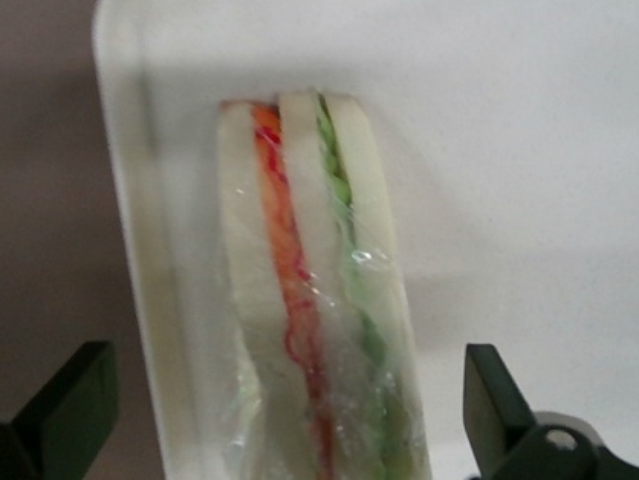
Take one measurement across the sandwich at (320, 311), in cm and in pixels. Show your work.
Real size ~ 4.6 cm
Edge pixels: (238, 323), (407, 300)
Apparent size = sqrt((407 - 238)**2 + (323 - 300)**2) = 171 px
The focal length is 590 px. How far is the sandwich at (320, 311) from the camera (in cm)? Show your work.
Distance = focal length * real size / apparent size = 590 * 4.6 / 171 = 15.9 cm
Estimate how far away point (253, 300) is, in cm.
15.8
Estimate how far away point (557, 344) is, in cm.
22.6
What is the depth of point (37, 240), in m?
0.22
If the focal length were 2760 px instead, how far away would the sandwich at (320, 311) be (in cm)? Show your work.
Distance = focal length * real size / apparent size = 2760 * 4.6 / 171 = 74.2 cm
